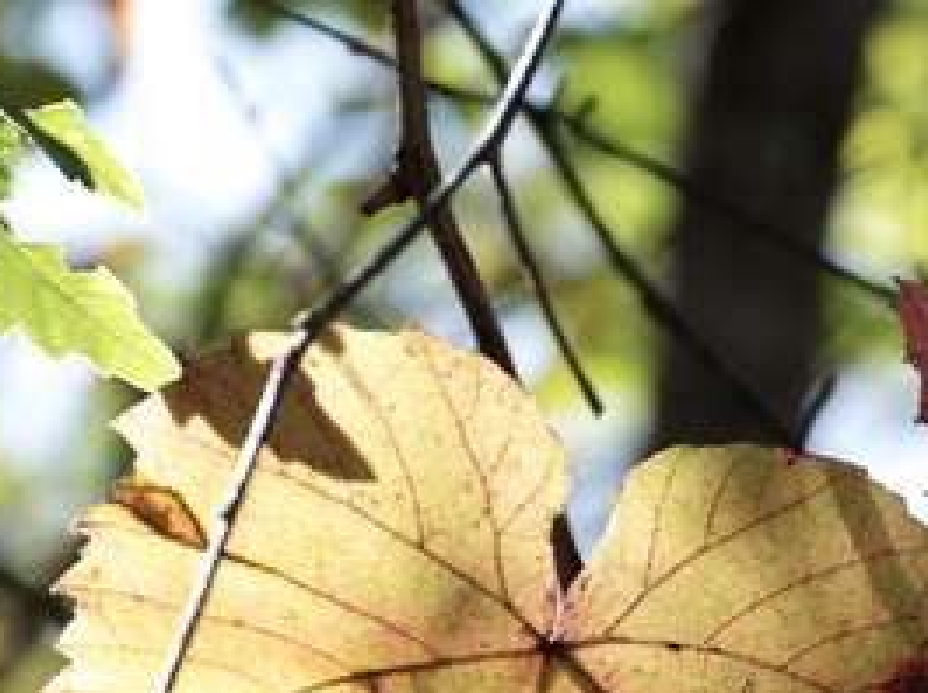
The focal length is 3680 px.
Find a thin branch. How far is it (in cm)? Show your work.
Location: (541, 285)
Opposite edges: (492, 159), (597, 414)
Apparent size = sqrt((597 - 492)^2 + (414 - 159)^2) = 276 px
Real size: about 3.5 cm
Distance from the camera = focal length * real size / apparent size = 3680 * 3.5 / 276 = 46.7 cm
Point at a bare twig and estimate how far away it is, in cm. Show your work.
Location: (653, 292)
Opposite edges: (537, 127), (786, 446)
Apparent size = sqrt((786 - 537)^2 + (446 - 127)^2) = 405 px
Real size: about 5.9 cm
Distance from the camera = focal length * real size / apparent size = 3680 * 5.9 / 405 = 53.6 cm
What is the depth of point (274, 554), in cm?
37.9
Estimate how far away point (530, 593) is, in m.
0.386
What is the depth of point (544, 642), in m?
0.388
